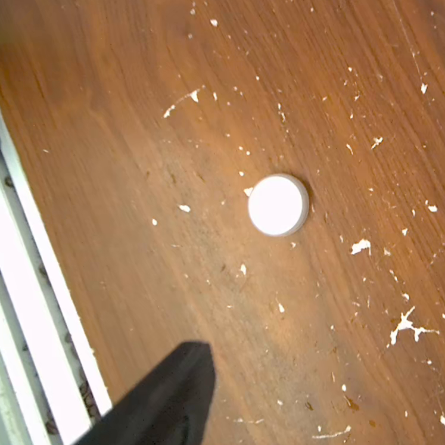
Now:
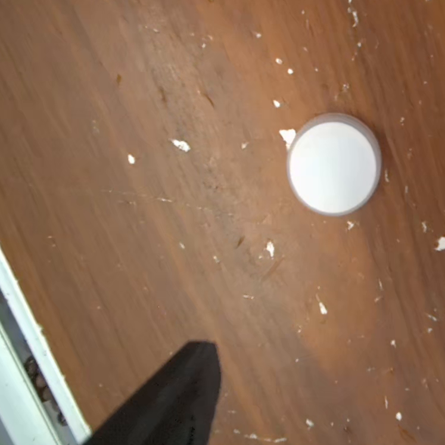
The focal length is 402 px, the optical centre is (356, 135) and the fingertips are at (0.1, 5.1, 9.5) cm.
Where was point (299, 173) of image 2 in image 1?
[255, 212]
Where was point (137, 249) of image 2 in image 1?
[157, 282]
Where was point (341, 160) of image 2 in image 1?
[280, 200]
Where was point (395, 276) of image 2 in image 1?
[327, 276]
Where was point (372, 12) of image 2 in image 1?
[292, 112]
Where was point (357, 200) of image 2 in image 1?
[292, 224]
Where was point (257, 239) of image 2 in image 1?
[234, 264]
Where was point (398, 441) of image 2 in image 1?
[346, 410]
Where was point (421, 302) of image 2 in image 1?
[347, 293]
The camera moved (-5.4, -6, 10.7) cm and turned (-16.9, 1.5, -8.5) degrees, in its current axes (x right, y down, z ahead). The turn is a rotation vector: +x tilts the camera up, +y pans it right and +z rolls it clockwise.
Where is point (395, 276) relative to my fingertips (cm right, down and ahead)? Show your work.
Match in image 1: (327, 276)
Lens distortion: small
Corrected for the turn = (327, 276) rotated by (16.9, -1.5, 8.5) degrees = (307, 146)
Shift in y = 146 - 276 = -130 px
Pixels from centre = 146 - 135 = 11 px
Depth = (focal length * move down - pixels from centre * move ahead) / shift = (402 * (-6) - 11 * 10.7) / (-130) = (-2412 - 117.7) / (-130) = -2529.7 / (-130) = 19.5 cm
Right of the camera: about 1.9 cm
Down from the camera: about 6.4 cm
Offset = (right, down, depth) - fingertips = (1.9, 6.4, 19.5) - (0.1, 5.1, 9.5) = (1.8, 1.3, 10.0) cm
Between the fingers? no
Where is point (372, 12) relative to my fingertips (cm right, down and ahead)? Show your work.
Match in image 1: (292, 112)
Lens distortion: small
Corrected for the turn = (292, 112) rotated by (16.9, -1.5, 8.5) degrees = (290, -24)
Shift in x = 290 - 372 = -82 px
Pixels from centre = 290 - 356 = -66 px
Depth = (focal length * move right - pixels from centre * move ahead) / shift = (402 * (-5.4) - (-66) * 10.7) / (-82) = (-2170.8 - (-706.2)) / (-82) = -1464.6 / (-82) = 17.9 cm
Right of the camera: about 0.7 cm
Down from the camera: about -5.1 cm
Offset = (right, down, depth) - fingertips = (0.7, -5.1, 17.9) - (0.1, 5.1, 9.5) = (0.6, -10.2, 8.4) cm
Between the fingers? no
